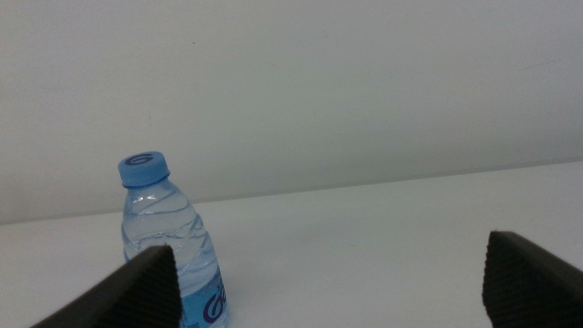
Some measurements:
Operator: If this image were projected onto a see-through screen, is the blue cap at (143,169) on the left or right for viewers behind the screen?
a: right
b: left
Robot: a
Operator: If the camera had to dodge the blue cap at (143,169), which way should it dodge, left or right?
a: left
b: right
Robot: b
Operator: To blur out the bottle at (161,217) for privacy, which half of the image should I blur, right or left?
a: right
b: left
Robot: b
